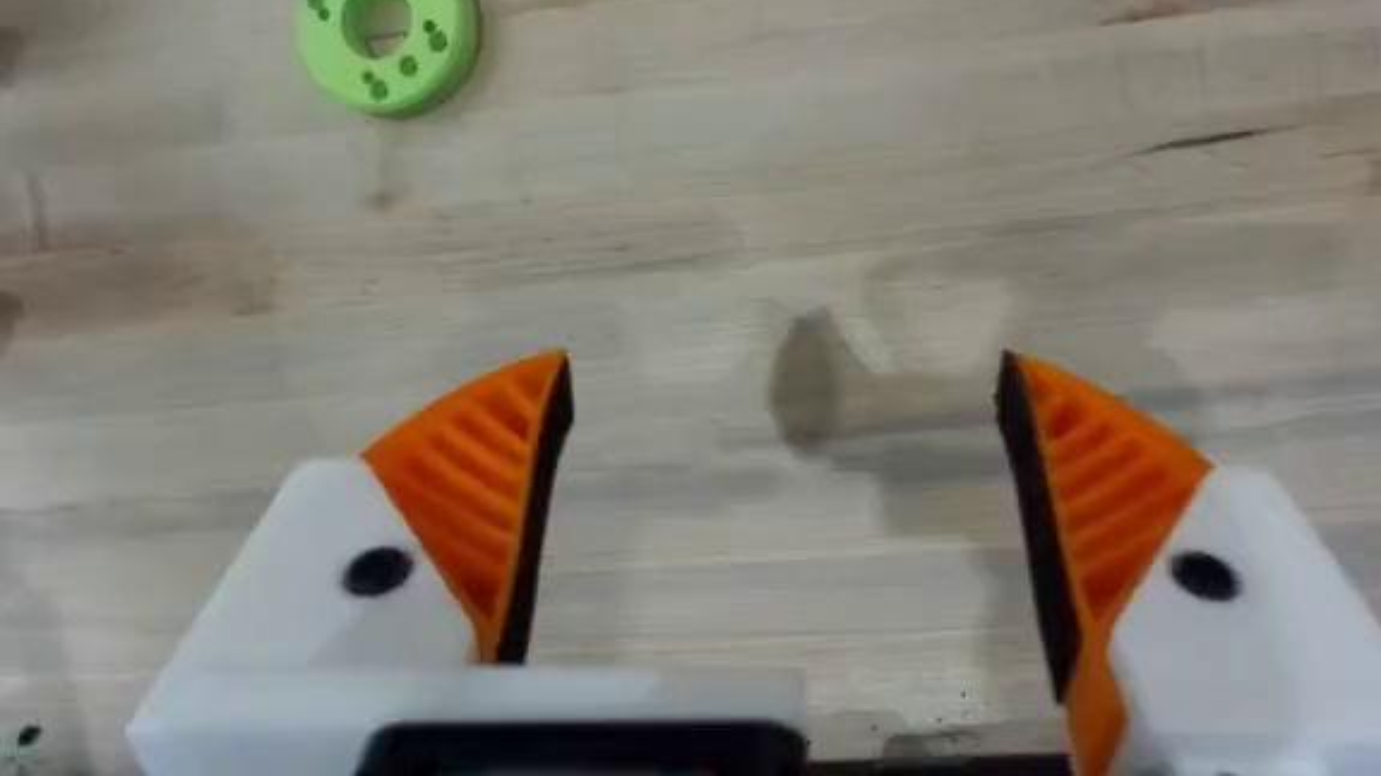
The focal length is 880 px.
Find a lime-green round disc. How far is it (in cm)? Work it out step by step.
Pixel: (397, 82)
Edges: (299, 25), (476, 25)
Size in the image = 476 - 299 = 177 px
Real size ≈ 9.2 cm
Depth = focal length · real size / size in the image = 880 · 9.2 / 177 = 45.7 cm
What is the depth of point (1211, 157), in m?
0.405
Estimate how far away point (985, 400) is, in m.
0.418
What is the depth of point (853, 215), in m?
0.426
